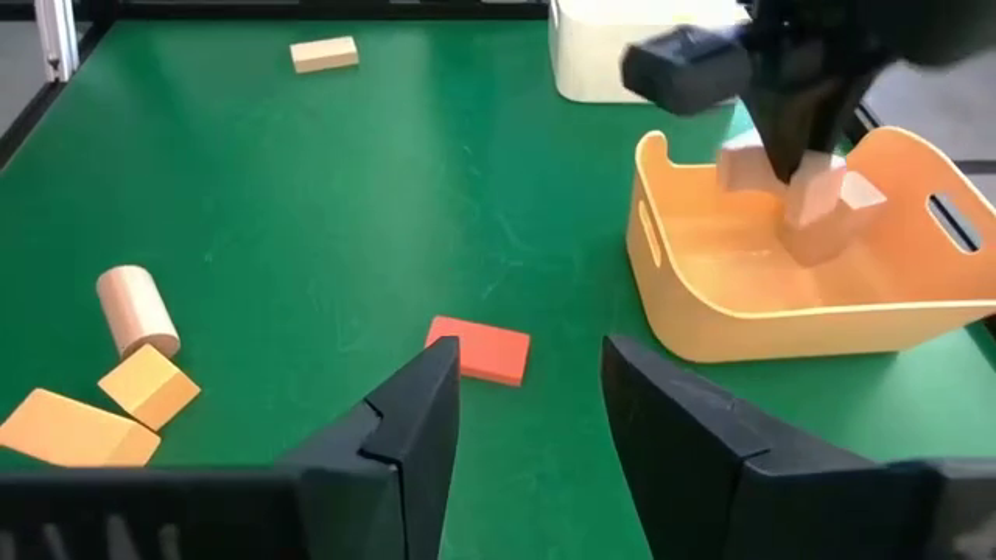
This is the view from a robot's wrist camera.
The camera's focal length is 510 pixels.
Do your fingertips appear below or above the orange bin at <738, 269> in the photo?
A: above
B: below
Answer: B
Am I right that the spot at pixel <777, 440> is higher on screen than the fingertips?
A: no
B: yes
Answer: A
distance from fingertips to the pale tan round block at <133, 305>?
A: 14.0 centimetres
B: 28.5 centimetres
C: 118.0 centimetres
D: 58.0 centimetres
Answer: B
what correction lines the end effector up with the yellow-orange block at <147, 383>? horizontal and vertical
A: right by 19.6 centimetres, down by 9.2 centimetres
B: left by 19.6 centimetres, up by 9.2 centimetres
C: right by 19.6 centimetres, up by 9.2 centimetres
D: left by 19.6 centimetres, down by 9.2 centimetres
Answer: D
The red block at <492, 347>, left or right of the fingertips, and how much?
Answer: Left by 1.3 centimetres.
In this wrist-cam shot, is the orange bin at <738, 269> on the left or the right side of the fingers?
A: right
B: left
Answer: A
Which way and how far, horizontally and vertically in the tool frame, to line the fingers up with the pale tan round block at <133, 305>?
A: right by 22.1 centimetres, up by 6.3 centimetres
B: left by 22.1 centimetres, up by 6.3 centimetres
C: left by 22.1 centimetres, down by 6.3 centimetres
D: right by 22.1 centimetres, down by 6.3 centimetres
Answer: C
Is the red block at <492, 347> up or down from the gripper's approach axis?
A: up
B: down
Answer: B
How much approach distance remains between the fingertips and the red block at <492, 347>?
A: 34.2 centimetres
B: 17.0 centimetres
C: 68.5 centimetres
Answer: B
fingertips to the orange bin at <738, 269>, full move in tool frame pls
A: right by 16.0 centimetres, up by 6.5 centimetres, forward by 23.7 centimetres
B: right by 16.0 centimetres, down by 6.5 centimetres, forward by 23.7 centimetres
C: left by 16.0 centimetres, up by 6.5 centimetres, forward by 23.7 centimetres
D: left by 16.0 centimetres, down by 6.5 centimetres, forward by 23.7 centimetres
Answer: B
